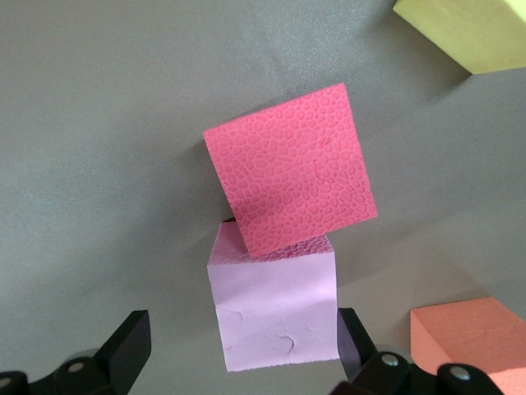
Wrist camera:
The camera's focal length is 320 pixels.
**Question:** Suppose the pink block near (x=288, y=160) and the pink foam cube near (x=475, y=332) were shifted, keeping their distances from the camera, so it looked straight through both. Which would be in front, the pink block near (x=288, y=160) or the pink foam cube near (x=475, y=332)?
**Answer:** the pink block

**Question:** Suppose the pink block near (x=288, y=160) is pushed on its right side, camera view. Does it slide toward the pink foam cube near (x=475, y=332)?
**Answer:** no

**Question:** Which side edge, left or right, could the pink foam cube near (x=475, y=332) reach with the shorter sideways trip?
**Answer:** right

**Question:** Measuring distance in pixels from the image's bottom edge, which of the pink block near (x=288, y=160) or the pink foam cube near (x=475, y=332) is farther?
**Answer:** the pink block

